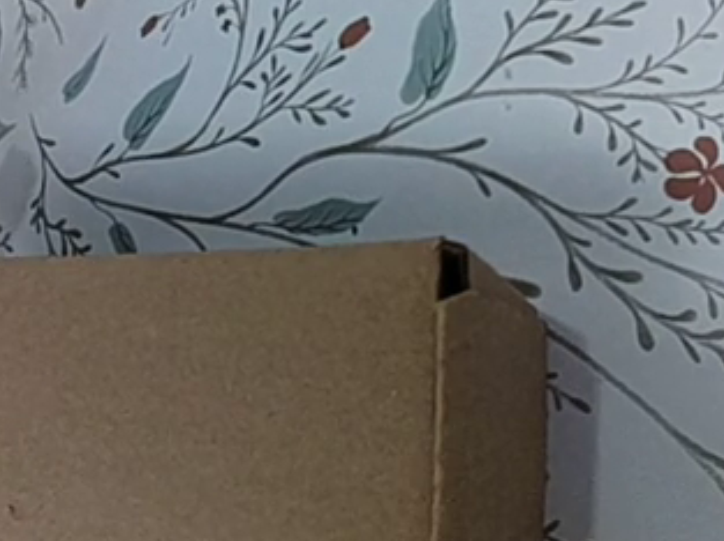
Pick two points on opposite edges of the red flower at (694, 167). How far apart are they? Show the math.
Physical span: about 1.1 cm
Edges: (683, 149), (714, 201)
Apparent span = sqrt((714 - 683)^2 + (201 - 149)^2) = 61 px
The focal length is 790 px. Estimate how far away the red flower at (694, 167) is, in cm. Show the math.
Distance = focal length * physical span / apparent span = 790 * 1.1 / 61 = 14.2 cm
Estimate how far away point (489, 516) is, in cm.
10.5
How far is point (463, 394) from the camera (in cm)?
10.1
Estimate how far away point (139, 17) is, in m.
0.234
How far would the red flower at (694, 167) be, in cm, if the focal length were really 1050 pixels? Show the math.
Distance = focal length * physical span / apparent span = 1050 * 1.1 / 61 = 18.9 cm
